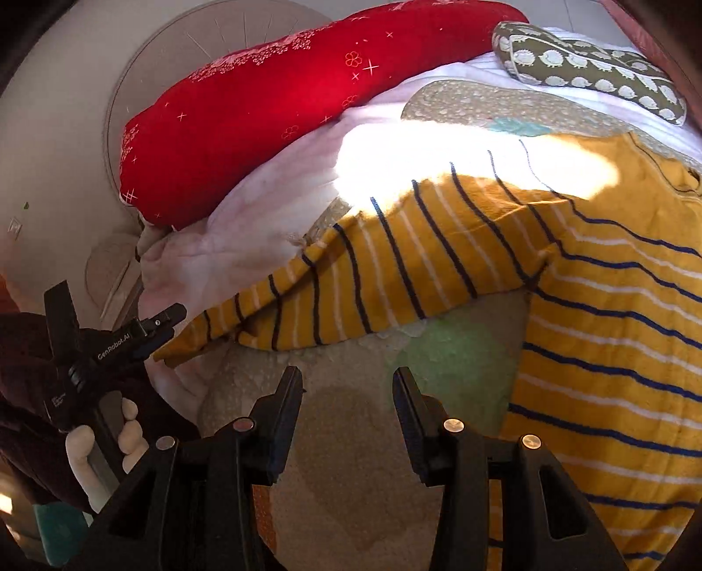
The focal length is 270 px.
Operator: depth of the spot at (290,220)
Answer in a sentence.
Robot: From the viewpoint of this photo, the spot at (290,220) is 32.5 cm away.
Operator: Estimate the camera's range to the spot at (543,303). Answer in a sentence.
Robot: The depth of the spot at (543,303) is 14.8 cm.
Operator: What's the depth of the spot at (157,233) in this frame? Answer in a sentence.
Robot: From the lens, the spot at (157,233) is about 49.7 cm away.
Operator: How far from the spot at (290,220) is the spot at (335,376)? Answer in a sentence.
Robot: The distance separating the spot at (335,376) and the spot at (290,220) is roughly 21.2 cm.
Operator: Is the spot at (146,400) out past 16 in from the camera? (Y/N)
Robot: N
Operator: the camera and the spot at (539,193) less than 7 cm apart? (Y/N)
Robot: N
